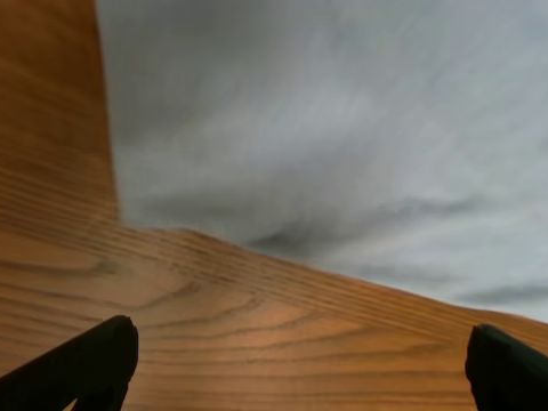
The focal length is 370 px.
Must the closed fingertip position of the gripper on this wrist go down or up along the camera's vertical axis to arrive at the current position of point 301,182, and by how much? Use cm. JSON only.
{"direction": "up", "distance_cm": 4.4}

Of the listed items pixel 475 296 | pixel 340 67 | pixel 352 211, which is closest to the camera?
pixel 340 67

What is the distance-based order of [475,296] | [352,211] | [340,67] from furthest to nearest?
[475,296] > [352,211] > [340,67]

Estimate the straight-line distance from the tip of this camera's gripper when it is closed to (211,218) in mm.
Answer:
77

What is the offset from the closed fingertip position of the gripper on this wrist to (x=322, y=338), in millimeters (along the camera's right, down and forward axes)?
(18, 34, 94)

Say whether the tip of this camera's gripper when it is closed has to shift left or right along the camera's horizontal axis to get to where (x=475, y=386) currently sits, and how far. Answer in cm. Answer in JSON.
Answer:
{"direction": "right", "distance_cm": 4.3}

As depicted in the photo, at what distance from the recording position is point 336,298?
180 mm

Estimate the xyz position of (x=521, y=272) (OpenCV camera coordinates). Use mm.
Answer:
(129, 35, 182)

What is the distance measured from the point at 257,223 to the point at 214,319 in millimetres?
54

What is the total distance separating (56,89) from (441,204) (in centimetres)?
16.1

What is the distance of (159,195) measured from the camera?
0.502ft

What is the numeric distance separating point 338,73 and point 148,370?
0.536 feet

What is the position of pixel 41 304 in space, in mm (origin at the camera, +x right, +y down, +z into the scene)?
(-100, 43, 167)

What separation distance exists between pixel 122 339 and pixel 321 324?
0.375 feet

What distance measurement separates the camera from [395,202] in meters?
0.162

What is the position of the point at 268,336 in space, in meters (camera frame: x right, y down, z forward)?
(-0.002, 0.065, 0.185)

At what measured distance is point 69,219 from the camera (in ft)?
0.506

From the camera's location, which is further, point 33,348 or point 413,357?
point 413,357

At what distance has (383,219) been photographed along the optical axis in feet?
0.539

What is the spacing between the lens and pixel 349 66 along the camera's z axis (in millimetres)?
140

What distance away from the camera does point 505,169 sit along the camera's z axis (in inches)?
6.30

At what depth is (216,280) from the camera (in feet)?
0.559

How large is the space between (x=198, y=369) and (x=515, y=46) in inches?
8.07

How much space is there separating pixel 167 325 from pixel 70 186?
0.075 metres

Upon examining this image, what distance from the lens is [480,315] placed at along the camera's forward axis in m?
0.192

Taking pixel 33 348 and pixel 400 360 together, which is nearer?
pixel 33 348
